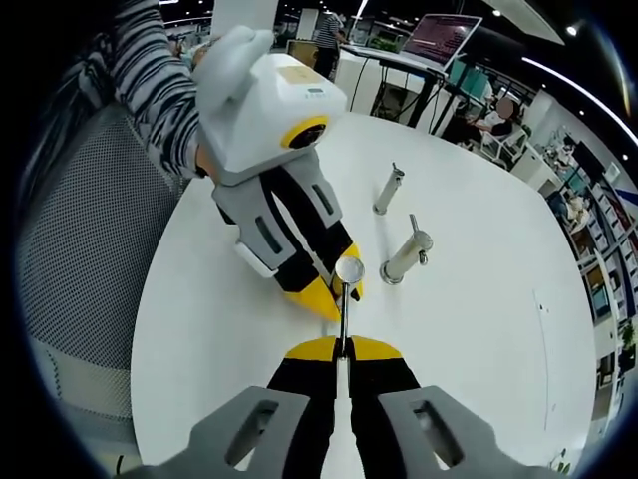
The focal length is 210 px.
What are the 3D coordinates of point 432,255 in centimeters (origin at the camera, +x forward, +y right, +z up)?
(23.9, 12.4, -1.4)

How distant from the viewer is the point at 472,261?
0.249 meters

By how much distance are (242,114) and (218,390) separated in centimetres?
19.0

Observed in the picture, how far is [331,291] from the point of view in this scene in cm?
15.4

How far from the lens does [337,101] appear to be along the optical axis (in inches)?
3.45

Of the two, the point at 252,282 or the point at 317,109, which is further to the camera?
the point at 252,282

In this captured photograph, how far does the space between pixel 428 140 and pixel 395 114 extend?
2102mm

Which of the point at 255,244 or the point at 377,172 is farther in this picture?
the point at 377,172

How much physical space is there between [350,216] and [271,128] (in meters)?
0.178

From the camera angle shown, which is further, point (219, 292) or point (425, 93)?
point (425, 93)

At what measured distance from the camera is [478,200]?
34.6 cm

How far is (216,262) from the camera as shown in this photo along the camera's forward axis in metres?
0.185

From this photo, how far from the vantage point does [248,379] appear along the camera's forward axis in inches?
5.34

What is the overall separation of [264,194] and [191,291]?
12.2cm

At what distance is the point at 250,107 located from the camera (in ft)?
0.231

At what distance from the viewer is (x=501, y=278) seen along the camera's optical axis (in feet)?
0.801

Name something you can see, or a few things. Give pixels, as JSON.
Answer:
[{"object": "cotter pin", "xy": [342, 310]}]

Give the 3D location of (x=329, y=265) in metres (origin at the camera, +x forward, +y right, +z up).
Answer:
(0.169, -0.001, -0.017)
